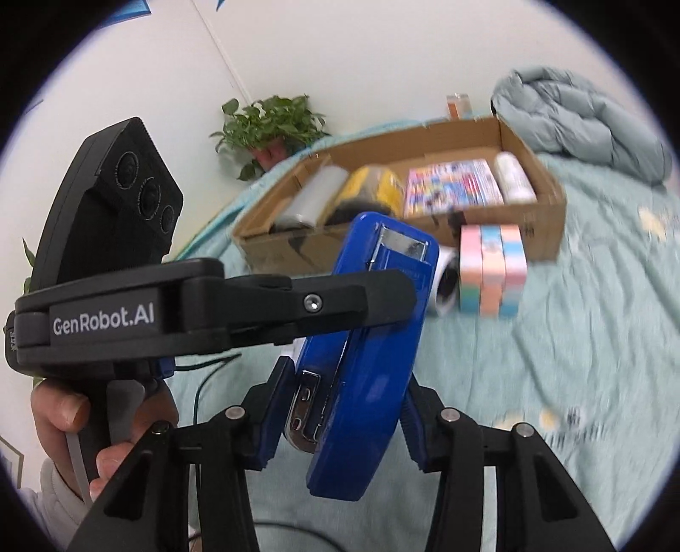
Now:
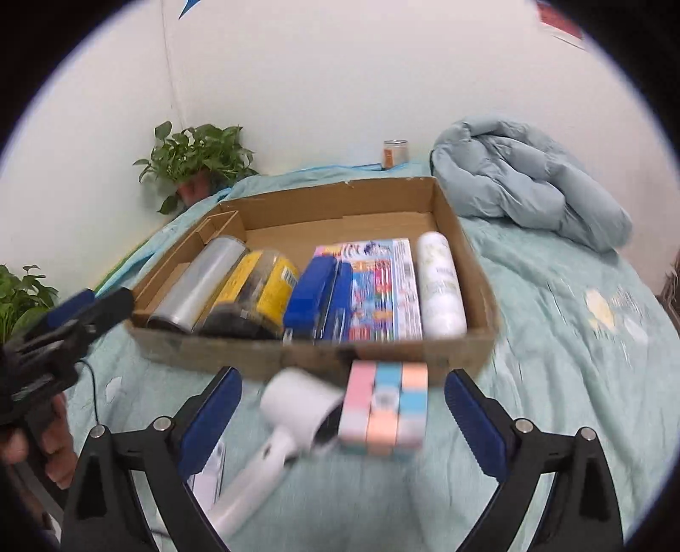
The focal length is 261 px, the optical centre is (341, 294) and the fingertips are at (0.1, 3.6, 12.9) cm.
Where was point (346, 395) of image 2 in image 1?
[460, 246]
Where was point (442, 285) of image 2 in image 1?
[518, 184]
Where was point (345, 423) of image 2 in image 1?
[464, 263]
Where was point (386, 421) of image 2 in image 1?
[496, 259]
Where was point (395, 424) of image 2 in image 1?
[503, 261]
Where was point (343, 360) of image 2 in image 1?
[453, 226]
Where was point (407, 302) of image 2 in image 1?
[493, 196]
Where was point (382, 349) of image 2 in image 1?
[483, 213]
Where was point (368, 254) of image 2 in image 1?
[454, 171]
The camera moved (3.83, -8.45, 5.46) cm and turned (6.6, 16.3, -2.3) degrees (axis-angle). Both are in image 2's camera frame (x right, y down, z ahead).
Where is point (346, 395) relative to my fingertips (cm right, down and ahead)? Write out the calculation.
In image 1: (460, 246)
Lens distortion: too large to triangulate
Estimated depth ≈ 17.5 cm
Right of the camera ≈ 0.3 cm
Down from the camera ≈ 7.1 cm
Offset = (right, down, depth) - fingertips = (0.3, 7.1, 17.5) - (0.1, 3.6, 12.9) = (0.2, 3.5, 4.6) cm
If I closed now, would that point be between the fingertips? no
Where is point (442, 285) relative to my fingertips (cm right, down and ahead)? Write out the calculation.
In image 1: (518, 184)
Lens distortion: too large to triangulate
Estimated depth ≈ 24.6 cm
Right of the camera ≈ 10.0 cm
Down from the camera ≈ -0.8 cm
Offset = (right, down, depth) - fingertips = (10.0, -0.8, 24.6) - (0.1, 3.6, 12.9) = (9.9, -4.4, 11.7) cm
If I closed now, would that point be between the fingertips? no
